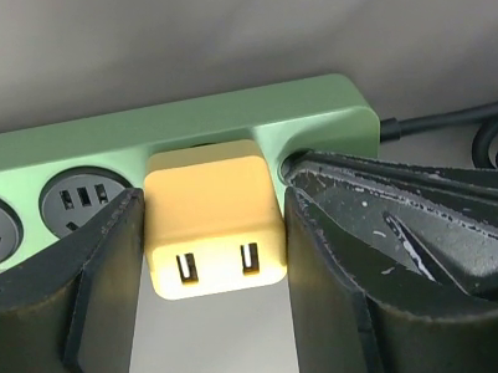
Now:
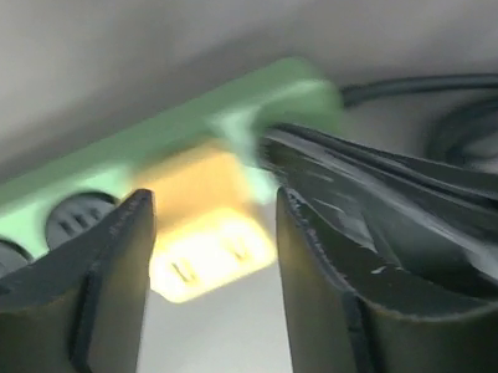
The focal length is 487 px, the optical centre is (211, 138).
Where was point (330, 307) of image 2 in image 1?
on the gripper
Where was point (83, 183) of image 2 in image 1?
moved
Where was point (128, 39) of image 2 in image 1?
[160, 37]
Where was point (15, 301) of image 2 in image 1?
on the gripper
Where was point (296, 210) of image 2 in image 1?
on the gripper
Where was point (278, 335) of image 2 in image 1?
hidden
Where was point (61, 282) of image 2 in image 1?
on the gripper
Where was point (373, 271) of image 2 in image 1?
on the gripper
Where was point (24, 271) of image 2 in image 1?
on the gripper
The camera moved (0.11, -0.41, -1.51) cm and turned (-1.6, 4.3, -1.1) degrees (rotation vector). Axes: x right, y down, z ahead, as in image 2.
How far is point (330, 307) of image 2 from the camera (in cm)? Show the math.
Same point in image 1: it moves with the camera, so can't triangulate
Depth ≈ 8.0 cm
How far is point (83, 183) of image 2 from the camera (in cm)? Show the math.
Same point in image 1: it moved, so can't triangulate
Depth ≈ 18.9 cm
